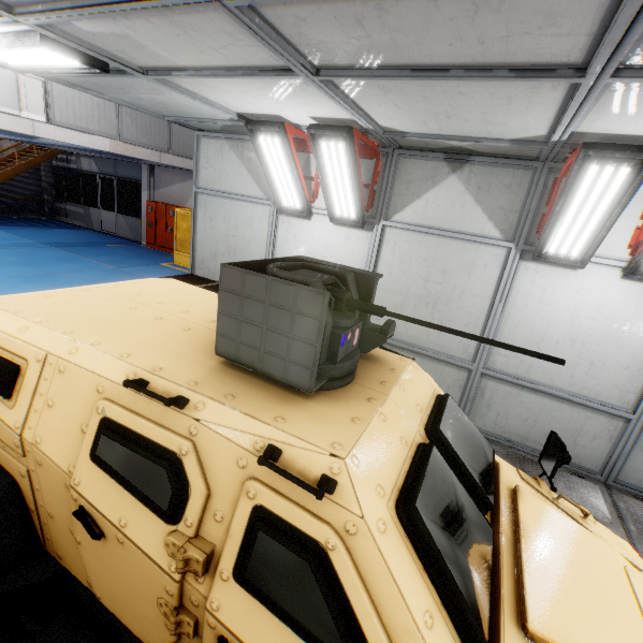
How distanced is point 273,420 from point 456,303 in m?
4.39

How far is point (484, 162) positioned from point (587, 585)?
4672 mm

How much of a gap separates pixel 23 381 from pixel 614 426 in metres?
6.36

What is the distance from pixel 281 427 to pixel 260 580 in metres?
0.55

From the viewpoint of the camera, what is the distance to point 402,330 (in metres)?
5.69

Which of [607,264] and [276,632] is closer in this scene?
[276,632]

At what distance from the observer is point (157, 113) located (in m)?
5.79

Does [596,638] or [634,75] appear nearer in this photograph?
[596,638]

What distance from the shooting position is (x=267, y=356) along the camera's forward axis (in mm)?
1765

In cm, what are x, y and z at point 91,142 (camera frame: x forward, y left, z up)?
(1071, 710, 556)

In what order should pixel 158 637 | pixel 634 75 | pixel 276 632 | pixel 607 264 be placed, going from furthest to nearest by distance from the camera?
pixel 607 264
pixel 634 75
pixel 158 637
pixel 276 632

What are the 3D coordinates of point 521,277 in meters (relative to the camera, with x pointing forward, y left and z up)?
(4.75, -2.79, 0.61)

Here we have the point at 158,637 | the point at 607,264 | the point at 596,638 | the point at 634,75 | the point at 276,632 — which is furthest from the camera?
the point at 607,264

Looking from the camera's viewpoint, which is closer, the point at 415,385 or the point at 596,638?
the point at 596,638

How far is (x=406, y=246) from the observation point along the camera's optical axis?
5361mm

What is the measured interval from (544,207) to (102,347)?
512cm

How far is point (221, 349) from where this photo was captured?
6.24 ft

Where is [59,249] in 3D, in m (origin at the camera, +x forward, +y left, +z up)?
(13.65, 10.30, 2.84)

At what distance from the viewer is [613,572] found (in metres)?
1.71

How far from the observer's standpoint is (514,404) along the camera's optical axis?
515 cm

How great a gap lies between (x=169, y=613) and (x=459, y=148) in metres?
5.43

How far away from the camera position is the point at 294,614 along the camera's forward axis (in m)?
1.25

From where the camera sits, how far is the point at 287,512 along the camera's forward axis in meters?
1.33
